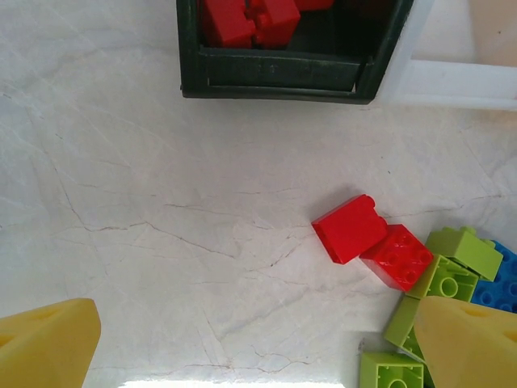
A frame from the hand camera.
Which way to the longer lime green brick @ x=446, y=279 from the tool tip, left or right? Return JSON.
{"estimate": "right"}
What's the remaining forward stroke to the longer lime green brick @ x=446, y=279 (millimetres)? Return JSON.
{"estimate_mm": 92}
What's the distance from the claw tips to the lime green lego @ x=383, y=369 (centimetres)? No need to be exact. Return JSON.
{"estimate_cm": 14}
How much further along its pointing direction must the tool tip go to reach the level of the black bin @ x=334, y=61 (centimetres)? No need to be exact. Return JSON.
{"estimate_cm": 13}
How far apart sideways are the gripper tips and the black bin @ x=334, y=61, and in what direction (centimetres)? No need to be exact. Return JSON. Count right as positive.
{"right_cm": 5}
